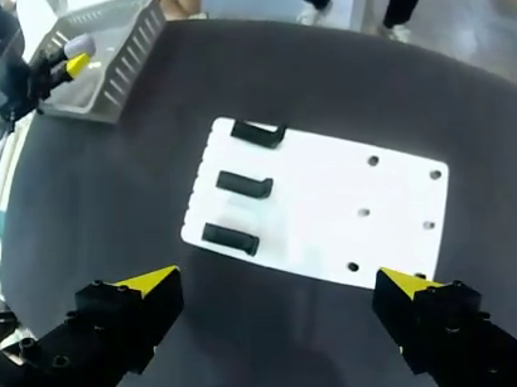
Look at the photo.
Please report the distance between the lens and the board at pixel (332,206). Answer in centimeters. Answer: 28.9 centimeters.
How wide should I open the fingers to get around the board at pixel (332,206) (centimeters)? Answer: 15.8 centimeters.
